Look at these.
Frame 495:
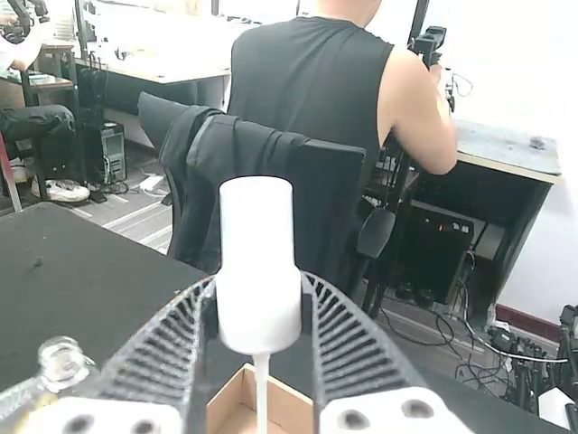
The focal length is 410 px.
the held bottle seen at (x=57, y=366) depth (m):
0.40
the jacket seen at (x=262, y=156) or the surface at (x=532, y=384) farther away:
surface at (x=532, y=384)
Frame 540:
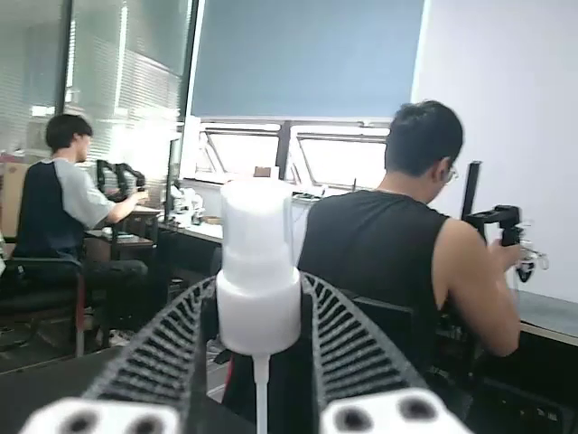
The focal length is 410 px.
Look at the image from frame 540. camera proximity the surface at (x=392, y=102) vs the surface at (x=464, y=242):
surface at (x=464, y=242)
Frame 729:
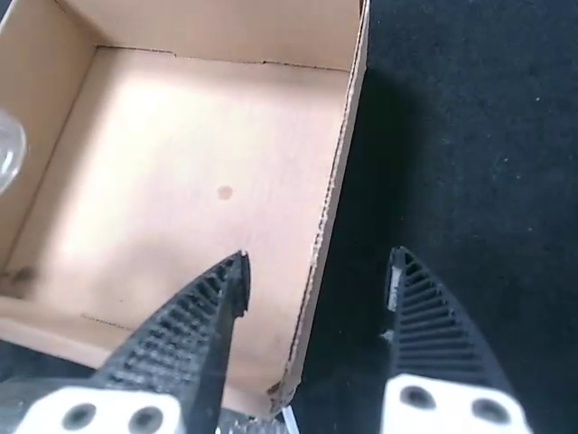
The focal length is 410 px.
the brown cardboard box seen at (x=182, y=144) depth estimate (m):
0.26
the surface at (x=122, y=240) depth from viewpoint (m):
0.24
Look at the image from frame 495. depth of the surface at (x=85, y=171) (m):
1.96
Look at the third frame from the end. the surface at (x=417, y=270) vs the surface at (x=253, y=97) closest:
surface at (x=253, y=97)
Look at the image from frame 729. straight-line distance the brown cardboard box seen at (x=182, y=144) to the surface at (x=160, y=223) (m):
0.05
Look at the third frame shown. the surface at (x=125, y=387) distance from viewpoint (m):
0.08
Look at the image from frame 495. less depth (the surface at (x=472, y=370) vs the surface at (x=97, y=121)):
surface at (x=472, y=370)
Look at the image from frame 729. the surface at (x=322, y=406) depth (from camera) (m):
0.18
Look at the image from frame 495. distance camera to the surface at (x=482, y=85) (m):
1.48
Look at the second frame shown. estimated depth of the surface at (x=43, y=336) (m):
2.07
